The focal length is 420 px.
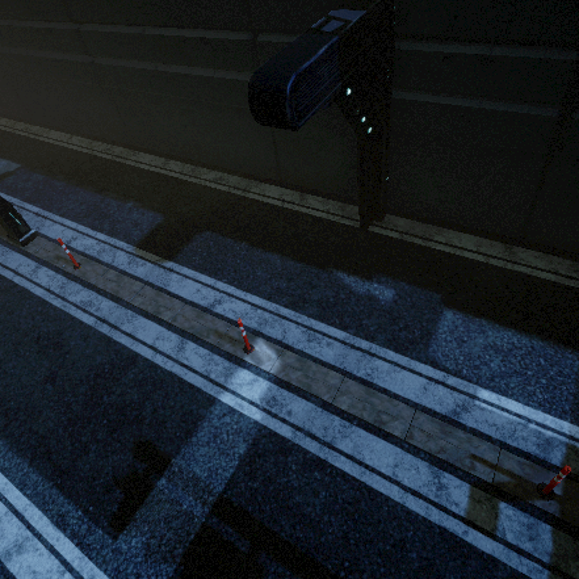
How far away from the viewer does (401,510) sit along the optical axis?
636 cm

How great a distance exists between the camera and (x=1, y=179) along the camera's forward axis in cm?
1361

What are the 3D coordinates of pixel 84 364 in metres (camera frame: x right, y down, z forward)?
(-4.12, 1.46, 8.50)

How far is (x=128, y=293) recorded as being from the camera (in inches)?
376

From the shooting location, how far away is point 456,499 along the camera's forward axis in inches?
251

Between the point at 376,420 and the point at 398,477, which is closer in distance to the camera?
the point at 398,477

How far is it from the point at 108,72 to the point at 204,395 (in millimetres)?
9727

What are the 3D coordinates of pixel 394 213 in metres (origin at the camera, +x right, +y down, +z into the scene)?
(2.54, -1.90, 10.19)

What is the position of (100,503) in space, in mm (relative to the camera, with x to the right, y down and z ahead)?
(-2953, 3271, 6849)

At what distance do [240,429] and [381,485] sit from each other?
2328 mm

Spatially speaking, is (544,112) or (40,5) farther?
(40,5)

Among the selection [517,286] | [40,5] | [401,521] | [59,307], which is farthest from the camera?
[40,5]

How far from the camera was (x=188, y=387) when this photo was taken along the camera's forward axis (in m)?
7.91

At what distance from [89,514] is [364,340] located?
528 centimetres

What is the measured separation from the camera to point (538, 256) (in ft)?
29.1

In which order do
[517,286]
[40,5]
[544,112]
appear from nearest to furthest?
[544,112], [517,286], [40,5]

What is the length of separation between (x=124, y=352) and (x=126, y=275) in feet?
7.33

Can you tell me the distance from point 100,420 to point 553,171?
9.35 metres

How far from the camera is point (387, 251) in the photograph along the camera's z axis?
9.44m

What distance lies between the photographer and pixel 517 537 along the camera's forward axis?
6.03 meters

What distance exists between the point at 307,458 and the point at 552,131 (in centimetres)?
670

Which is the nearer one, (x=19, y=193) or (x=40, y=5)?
(x=40, y=5)

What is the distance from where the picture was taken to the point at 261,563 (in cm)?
615
